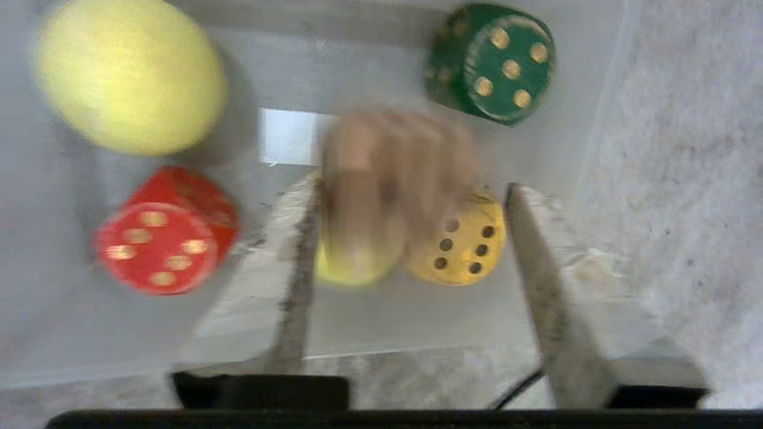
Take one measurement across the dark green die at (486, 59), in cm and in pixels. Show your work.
Actual size ≈ 7.0 cm
Edges: (432, 42), (550, 80)
Size in pixels = √((550 - 432)² + (80 - 42)²) = 124 px
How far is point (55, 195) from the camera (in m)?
0.217
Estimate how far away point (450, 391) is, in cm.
34.3
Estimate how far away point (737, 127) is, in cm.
32.1
